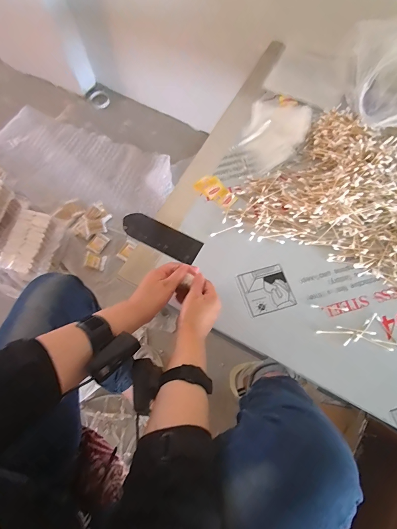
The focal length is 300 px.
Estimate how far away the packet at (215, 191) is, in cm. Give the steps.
Opposite edges: (201, 178), (229, 206)
Real size ~ 9.1 cm
Size in pixels = sqrt((229 - 201)**2 + (206 - 178)**2) = 40 px
Depth = focal length * real size / size in pixels = 300 * 9.1 / 40 = 68.2 cm
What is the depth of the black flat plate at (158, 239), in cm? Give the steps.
Opposite edges: (123, 219), (197, 256)
Real size ~ 17.7 cm
Size in pixels = sqrt((197 - 123)**2 + (256 - 219)**2) = 83 px
Depth = focal length * real size / size in pixels = 300 * 17.7 / 83 = 64.0 cm
